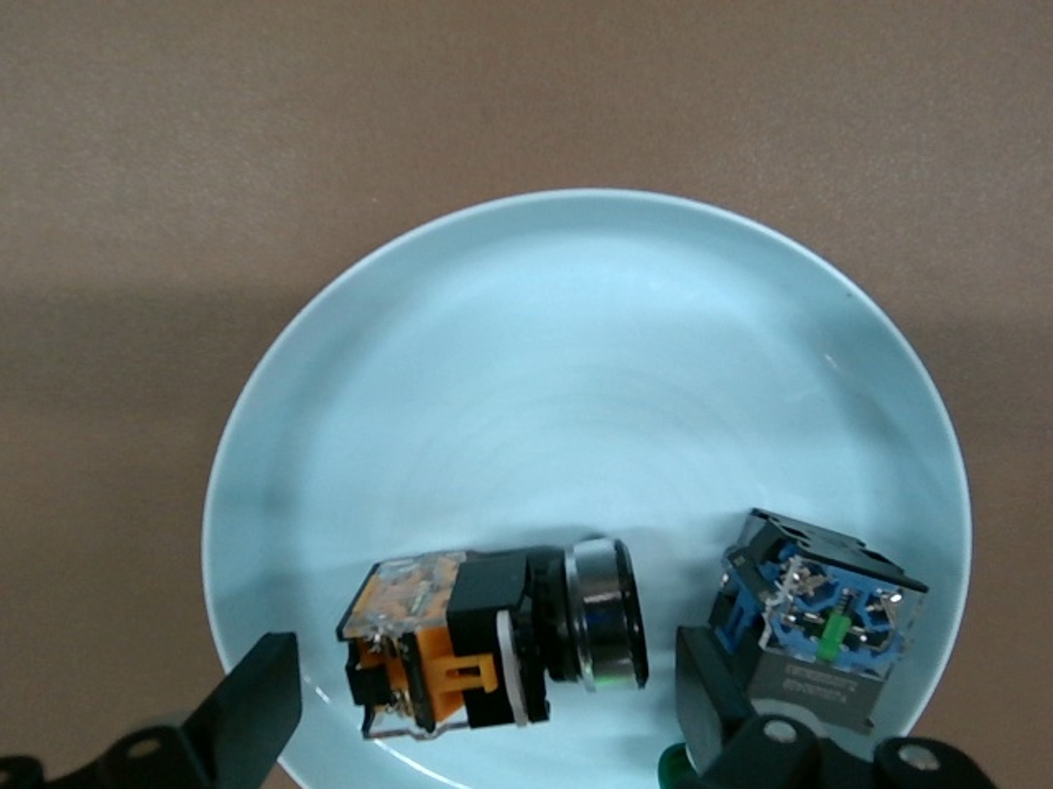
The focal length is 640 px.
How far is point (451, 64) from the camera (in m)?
0.147
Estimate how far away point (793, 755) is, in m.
0.098
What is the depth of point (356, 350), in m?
0.155
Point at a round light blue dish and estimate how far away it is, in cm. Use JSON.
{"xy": [637, 369], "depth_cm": 16.0}
